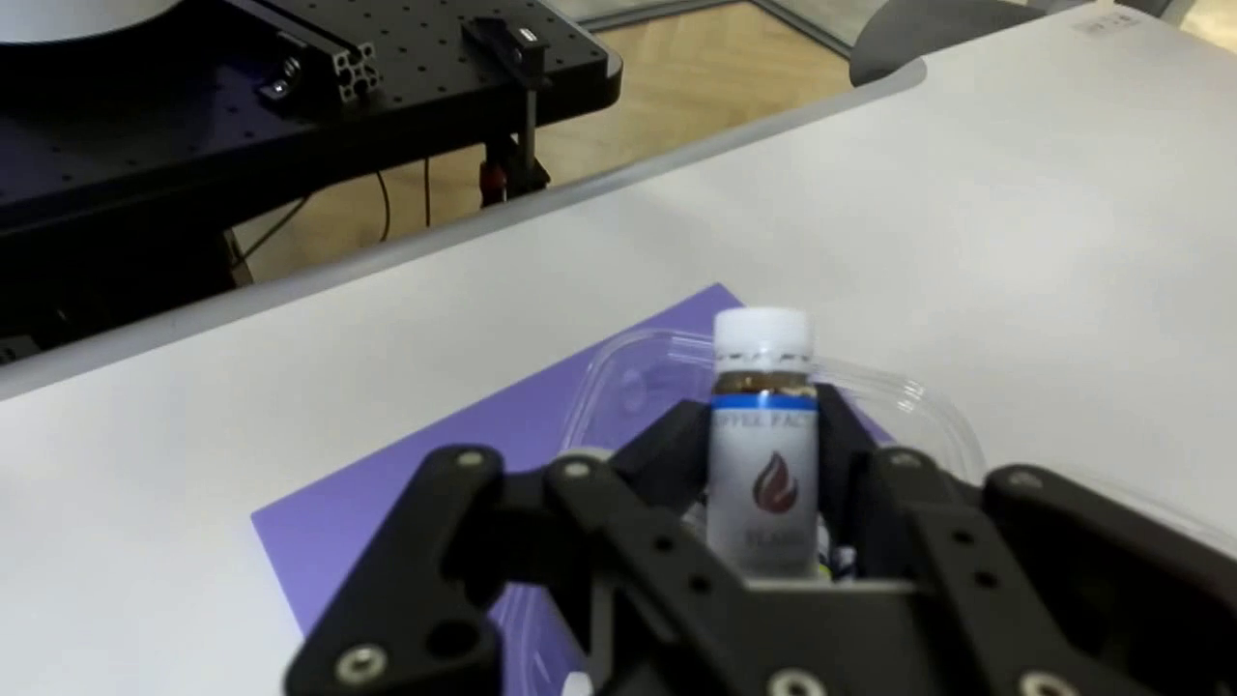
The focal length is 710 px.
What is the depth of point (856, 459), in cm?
13.6
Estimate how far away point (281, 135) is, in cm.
43.3
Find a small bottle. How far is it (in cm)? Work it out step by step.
Pixel: (762, 436)
Endpoints: (710, 442), (817, 442)
Size in pixels = 817 − 710 = 107 px
True size ≈ 2.3 cm
Distance = focal length × true size / size in pixels = 710 × 2.3 / 107 = 15.3 cm
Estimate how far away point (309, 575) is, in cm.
27.1
